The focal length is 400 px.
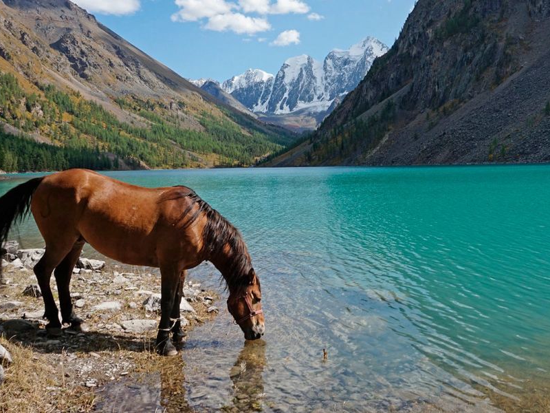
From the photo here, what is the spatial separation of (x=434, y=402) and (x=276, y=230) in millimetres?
21158

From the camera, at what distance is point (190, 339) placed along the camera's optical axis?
9.05 m

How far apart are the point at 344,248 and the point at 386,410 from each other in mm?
15260

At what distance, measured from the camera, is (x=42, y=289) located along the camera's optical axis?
8.17 metres

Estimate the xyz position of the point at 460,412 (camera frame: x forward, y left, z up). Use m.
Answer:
(6.47, -2.98, -3.30)

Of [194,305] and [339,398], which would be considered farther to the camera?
[194,305]

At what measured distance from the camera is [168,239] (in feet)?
25.0

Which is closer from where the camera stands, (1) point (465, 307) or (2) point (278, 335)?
(2) point (278, 335)

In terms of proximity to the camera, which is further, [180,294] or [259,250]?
[259,250]

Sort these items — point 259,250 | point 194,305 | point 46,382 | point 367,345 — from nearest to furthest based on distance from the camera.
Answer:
point 46,382 → point 367,345 → point 194,305 → point 259,250

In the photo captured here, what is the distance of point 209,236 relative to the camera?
26.0 feet

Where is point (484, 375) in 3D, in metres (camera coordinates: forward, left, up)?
(7.81, -4.05, -3.27)

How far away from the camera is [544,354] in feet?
28.8

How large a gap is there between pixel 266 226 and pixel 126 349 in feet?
71.6

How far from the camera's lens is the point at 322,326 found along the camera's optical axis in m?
10.5

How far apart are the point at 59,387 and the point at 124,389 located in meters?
0.97

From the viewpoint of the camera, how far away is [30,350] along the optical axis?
23.1 ft

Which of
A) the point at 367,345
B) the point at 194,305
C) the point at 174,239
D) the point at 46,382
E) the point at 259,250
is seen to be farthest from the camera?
the point at 259,250

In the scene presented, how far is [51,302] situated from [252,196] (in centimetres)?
4766

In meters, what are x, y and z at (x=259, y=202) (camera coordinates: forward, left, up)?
(46.94, 1.83, 0.43)

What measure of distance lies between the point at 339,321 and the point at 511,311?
5.12m

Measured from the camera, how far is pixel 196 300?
12093mm

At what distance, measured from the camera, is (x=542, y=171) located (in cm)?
7323
